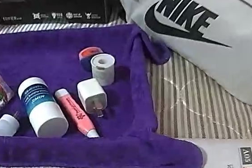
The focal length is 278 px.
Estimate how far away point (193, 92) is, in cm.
34.1
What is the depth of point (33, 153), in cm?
27.2
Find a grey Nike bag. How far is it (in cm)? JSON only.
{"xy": [240, 3], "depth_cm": 26.4}
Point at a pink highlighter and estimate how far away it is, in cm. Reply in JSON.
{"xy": [76, 112], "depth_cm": 31.4}
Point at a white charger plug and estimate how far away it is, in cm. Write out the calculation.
Pixel: (90, 93)
Endpoints: (84, 80), (101, 115)
Apparent size = √((101 - 84)² + (115 - 80)²) = 39 px
True size ≈ 4.5 cm
Distance = focal length · true size / apparent size = 278 · 4.5 / 39 = 32.1 cm
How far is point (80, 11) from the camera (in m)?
0.470
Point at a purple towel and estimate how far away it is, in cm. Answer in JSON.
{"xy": [14, 152], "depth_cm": 27.5}
